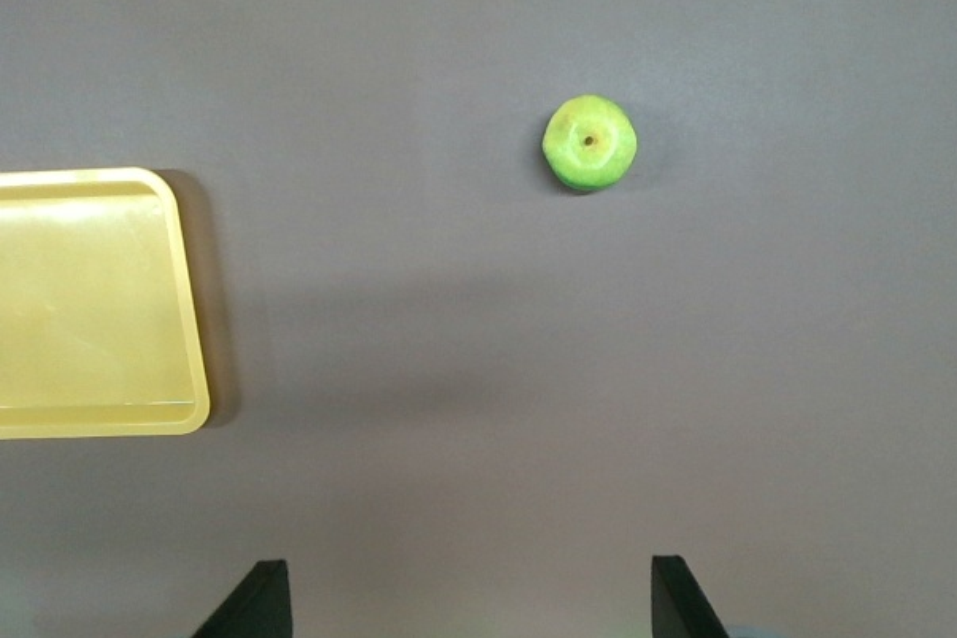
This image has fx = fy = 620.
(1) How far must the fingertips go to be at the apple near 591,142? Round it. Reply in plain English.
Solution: 0.42 m, roughly.
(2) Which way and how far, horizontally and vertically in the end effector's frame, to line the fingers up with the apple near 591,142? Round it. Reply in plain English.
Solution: Move the gripper 0.08 m right and 0.19 m up.
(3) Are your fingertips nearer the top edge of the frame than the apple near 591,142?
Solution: No.
